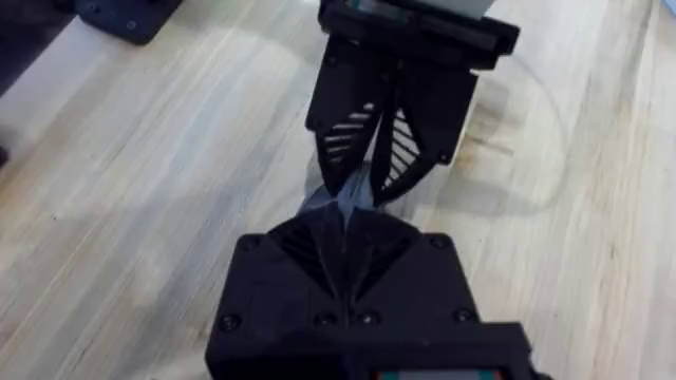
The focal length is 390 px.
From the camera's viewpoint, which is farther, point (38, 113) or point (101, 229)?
point (38, 113)

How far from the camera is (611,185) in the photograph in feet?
1.100

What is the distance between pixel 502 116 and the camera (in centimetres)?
34.9

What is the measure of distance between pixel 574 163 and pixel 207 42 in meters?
0.343

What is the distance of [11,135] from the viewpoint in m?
0.303

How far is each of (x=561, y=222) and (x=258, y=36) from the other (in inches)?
12.22

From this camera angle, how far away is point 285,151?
1.047ft

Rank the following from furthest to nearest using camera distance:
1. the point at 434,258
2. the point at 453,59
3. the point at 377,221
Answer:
the point at 453,59, the point at 377,221, the point at 434,258

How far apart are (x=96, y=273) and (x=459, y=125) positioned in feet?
0.872

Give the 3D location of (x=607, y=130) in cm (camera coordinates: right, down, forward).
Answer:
(24.4, -5.0, 35.4)

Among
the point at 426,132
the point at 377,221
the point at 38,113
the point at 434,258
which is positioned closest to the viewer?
the point at 434,258

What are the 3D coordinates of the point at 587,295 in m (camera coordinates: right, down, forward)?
(0.191, 0.086, 0.301)

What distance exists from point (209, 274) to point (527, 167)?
274 millimetres

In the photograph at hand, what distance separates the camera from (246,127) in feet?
1.060

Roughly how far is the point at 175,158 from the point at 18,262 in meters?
0.127

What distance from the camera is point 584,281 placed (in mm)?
304

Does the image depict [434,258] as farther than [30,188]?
No

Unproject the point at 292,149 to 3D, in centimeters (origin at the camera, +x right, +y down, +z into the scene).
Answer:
(-4.2, -2.9, 32.0)

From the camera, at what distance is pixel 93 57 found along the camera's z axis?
13.09 inches

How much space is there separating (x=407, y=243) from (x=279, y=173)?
0.186 meters

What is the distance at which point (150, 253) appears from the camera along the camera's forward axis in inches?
11.11

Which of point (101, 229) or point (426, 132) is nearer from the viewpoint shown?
point (426, 132)

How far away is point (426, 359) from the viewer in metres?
0.098
